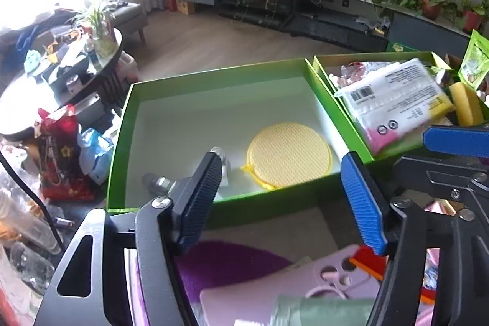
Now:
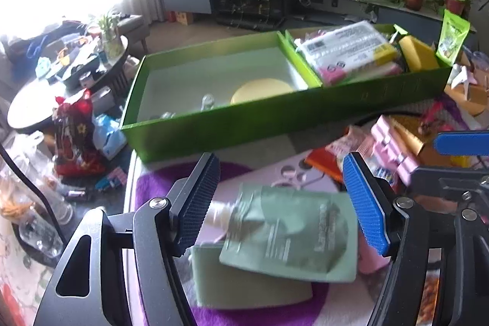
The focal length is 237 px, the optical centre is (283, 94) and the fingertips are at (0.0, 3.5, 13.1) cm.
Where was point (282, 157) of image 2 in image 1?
[319, 251]
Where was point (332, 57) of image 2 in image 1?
[383, 113]
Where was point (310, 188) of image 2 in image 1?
[356, 295]
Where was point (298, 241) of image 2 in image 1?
out of view
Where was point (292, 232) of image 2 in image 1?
out of view
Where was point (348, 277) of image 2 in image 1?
out of view
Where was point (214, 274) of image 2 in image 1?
out of view
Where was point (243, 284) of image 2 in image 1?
out of view
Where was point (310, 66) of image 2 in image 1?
[353, 122]
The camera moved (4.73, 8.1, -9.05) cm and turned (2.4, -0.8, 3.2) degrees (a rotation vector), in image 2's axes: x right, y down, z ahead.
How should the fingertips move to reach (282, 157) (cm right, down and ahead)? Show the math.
In image 1: (319, 251)
Lens distortion: too large to triangulate
Estimated depth: about 30.2 cm
Right of the camera: about -0.1 cm
Down from the camera: about 8.3 cm
From the fingertips = (right, down, depth) - fingertips = (-0.1, 8.3, 30.2) - (0.0, 3.5, 13.1) = (-0.1, 4.8, 17.1) cm
Between the fingers? no
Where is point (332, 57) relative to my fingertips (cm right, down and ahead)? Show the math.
In image 1: (383, 113)
Lens distortion: small
Without the rotation = (383, 113) rotated by (-2.4, 0.8, -3.2) degrees = (389, 117)
Disparity in y = 117 - 57 = 60 px
Pixels from centre = 117 - 94 = 23 px
Depth = (focal length * move down - pixels from centre * move ahead) / disparity = (237 * 8.1 - 23 * (-9.05)) / 60 = (1919.7 - (-208.15)) / 60 = 2127.85 / 60 = 35.5 cm
Right of the camera: about 7.6 cm
Down from the camera: about -5.6 cm
From the fingertips = (right, down, depth) - fingertips = (7.6, -5.6, 35.5) - (0.0, 3.5, 13.1) = (7.6, -9.1, 22.4) cm
Between the fingers? no
